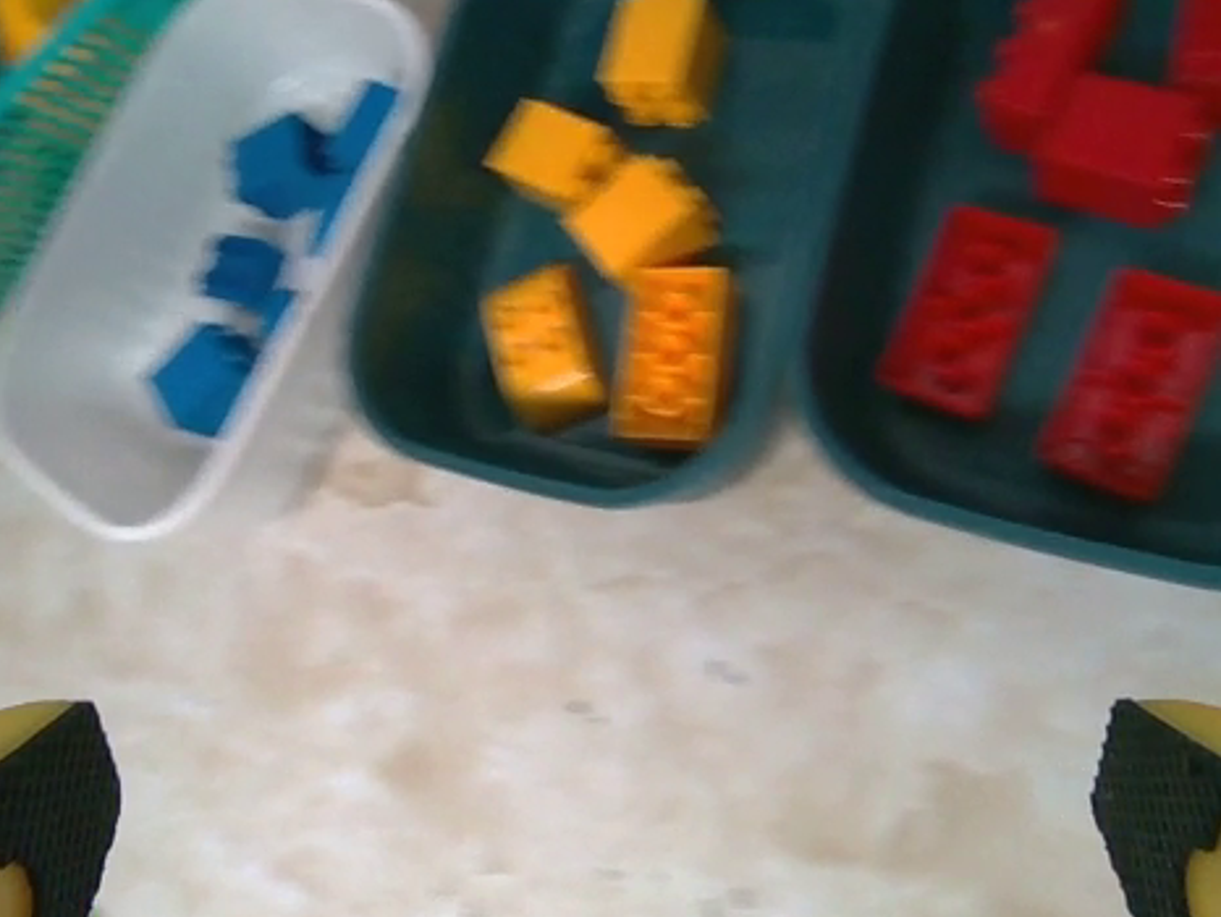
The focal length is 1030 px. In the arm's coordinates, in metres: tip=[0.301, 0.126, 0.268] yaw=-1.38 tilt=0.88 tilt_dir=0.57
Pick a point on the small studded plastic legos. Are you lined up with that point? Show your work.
Small studded plastic legos: pixel (669, 355)
Spot straight below the gripper: (946, 737)
Error right in the image ≈ -0.079 m
Error up in the image ≈ 0.131 m
Image right, in the arm's axes = (cos(yaw), sin(yaw)) = (cos(-1.38), sin(-1.38)) = (0.190, -0.982)
Image up, in the arm's axes = (-sin(yaw), cos(yaw)) = (0.982, 0.190)
Move = error right × image right + error up × image up = -0.079 × (0.190, -0.982) + 0.131 × (0.982, 0.190) = (0.114, 0.102) m
Target = tip + move = (0.301, 0.126) + (0.114, 0.102) = (0.415, 0.228) m
Length of the move = √(0.114² + 0.102²) = 0.153 m
Lined up (within 0.02 m)? 0.153 ≥ 0.02, so no
